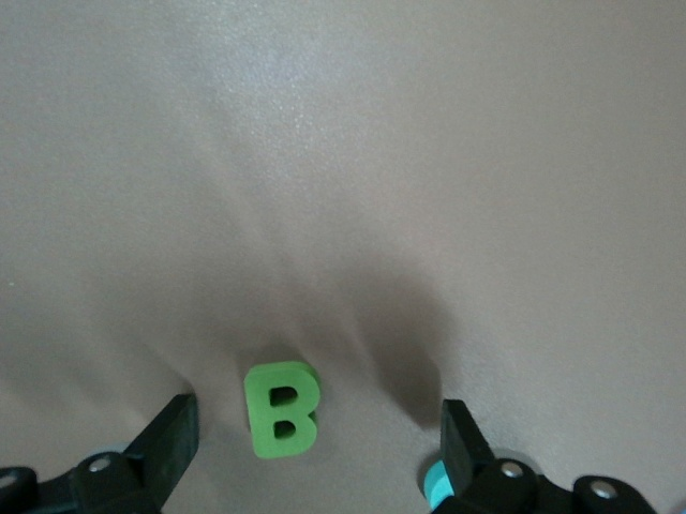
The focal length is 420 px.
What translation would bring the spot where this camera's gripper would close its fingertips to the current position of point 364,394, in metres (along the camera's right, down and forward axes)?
(0.017, -0.014, -0.014)

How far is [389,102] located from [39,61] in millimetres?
113

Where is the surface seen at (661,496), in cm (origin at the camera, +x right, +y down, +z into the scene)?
(12.5, 9.3, 16.4)

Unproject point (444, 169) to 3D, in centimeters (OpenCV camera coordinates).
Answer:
(3.4, -3.2, 14.4)

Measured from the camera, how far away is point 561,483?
16.0 cm

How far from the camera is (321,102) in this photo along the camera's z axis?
0.138 meters

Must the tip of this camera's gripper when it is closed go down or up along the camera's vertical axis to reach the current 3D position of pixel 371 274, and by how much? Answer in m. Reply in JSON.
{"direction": "up", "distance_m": 0.058}

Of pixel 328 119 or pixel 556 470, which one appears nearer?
pixel 328 119

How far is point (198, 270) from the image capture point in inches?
5.55

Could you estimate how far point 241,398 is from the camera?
147 mm

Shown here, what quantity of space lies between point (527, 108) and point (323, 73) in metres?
0.072

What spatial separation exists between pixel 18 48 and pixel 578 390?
225 millimetres

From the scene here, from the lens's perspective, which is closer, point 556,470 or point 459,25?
point 459,25

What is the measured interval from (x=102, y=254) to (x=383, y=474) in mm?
127

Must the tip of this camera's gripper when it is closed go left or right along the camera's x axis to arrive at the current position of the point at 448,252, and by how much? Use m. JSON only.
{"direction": "right", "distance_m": 0.047}

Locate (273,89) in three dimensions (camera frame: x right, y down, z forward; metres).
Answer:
(-0.024, -0.057, 0.137)

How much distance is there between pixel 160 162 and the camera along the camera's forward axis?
0.136m

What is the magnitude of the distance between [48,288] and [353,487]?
0.128 m

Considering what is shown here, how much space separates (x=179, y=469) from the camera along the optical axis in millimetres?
135

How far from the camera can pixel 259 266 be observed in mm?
143

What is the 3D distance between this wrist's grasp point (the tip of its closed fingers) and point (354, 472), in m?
0.024

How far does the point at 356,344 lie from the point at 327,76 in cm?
9.2

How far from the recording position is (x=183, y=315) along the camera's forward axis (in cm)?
14.2

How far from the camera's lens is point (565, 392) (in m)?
0.157
